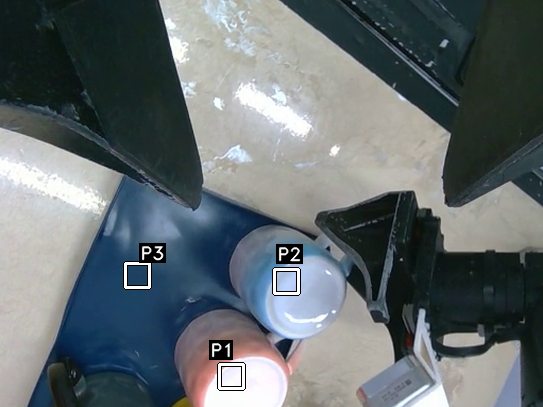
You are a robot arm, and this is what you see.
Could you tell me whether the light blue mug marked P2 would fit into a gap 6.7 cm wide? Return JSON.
{"estimate": false}
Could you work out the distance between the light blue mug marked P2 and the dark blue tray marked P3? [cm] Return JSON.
{"estimate_cm": 13.7}
